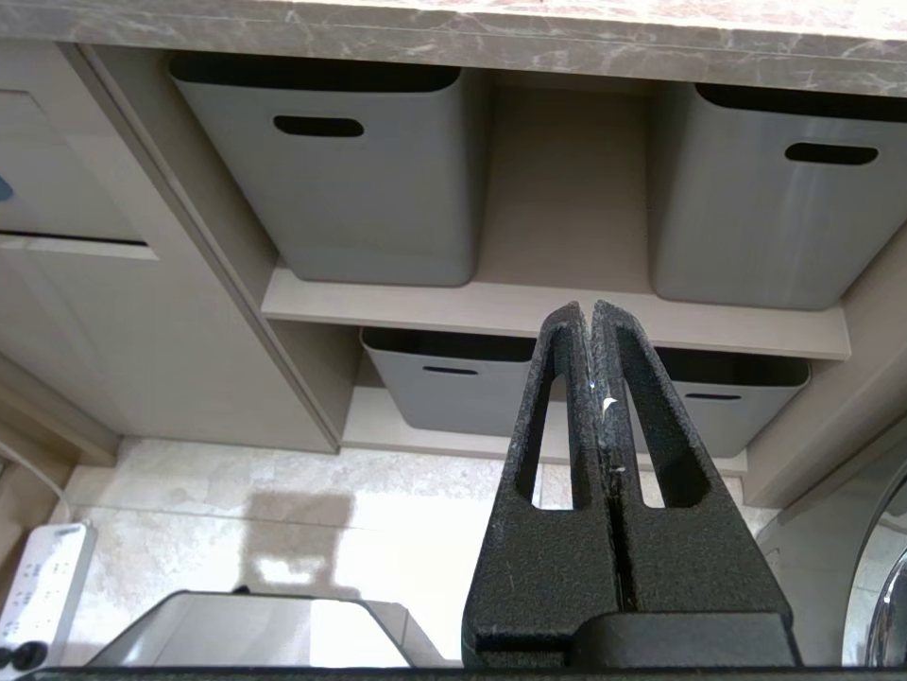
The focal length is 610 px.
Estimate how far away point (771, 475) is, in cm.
98.2
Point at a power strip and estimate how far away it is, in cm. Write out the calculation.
Pixel: (50, 575)
Endpoints: (14, 579), (77, 602)
Size in pixels = √((77 − 14)² + (602 − 579)²) = 67 px
True size ≈ 10.8 cm
Distance = focal length × true size ÷ size in pixels = 610 × 10.8 ÷ 67 = 98.3 cm
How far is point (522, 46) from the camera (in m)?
0.362
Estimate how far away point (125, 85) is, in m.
0.483
